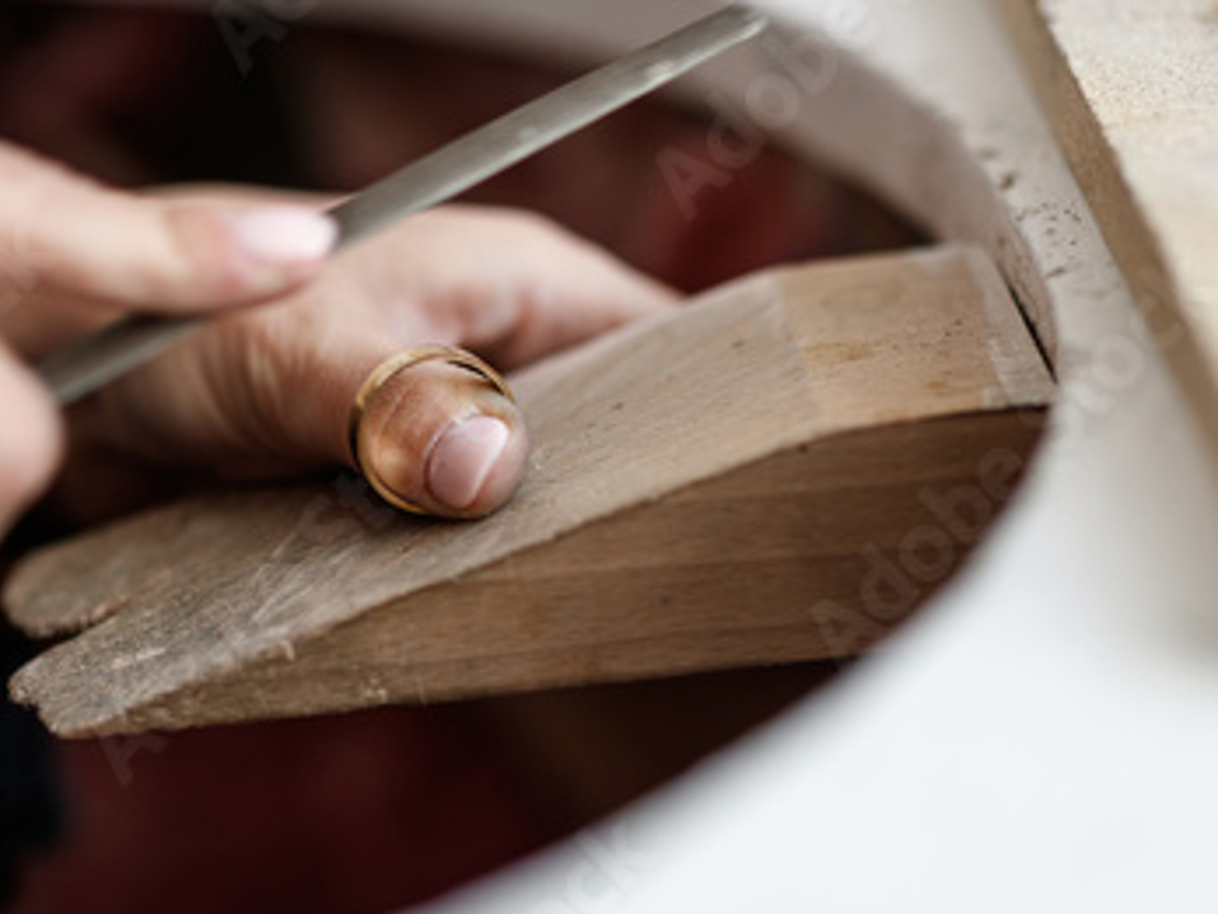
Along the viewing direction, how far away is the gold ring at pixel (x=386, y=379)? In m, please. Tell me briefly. About 0.291 m from the camera.
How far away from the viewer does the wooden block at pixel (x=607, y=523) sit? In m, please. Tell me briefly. Depth: 0.273 m.
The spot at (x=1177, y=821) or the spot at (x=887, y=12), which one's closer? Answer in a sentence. The closer one is the spot at (x=1177, y=821).
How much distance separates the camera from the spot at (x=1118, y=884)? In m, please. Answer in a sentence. It's about 0.245 m away.
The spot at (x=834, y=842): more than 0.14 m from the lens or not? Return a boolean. true
